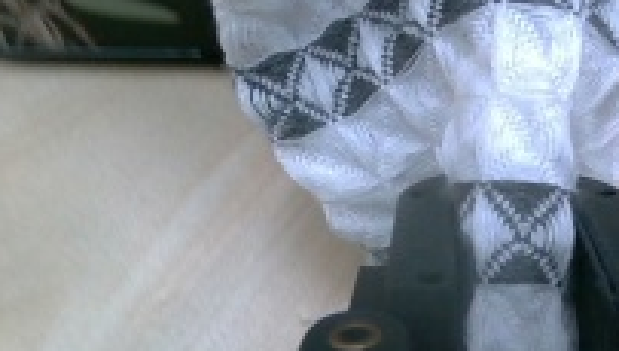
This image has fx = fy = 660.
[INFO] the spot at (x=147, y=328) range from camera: 5.2 in.
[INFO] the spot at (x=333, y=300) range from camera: 5.3 in.
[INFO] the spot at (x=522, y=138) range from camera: 3.1 in.
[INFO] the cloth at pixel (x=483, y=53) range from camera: 3.3 in.
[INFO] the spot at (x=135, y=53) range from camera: 5.9 in.
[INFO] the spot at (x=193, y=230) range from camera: 5.5 in.
